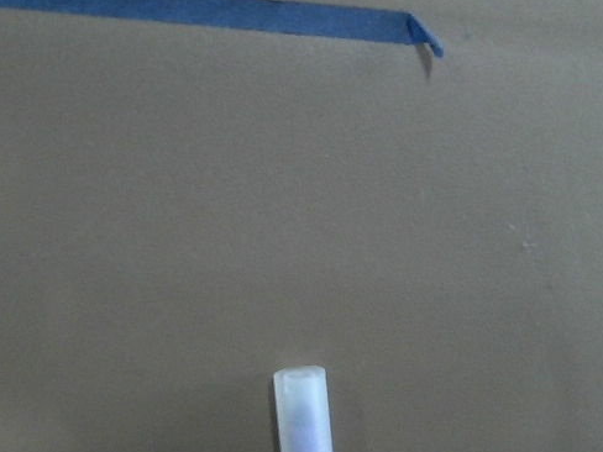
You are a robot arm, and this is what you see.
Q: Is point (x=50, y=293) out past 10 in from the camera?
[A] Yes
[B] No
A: [B]
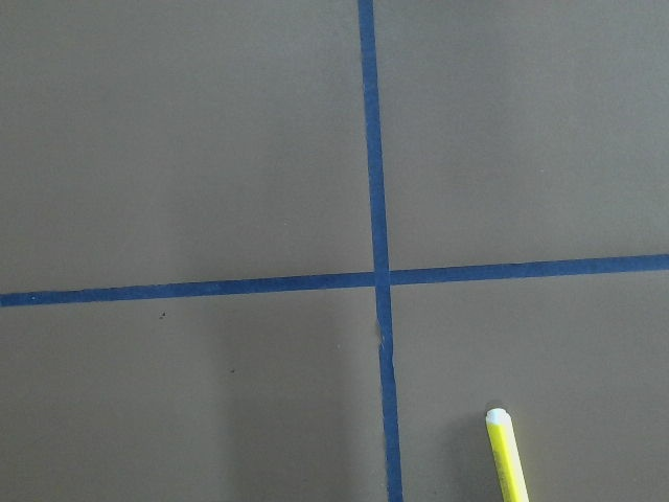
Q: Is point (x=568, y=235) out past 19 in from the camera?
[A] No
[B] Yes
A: [A]
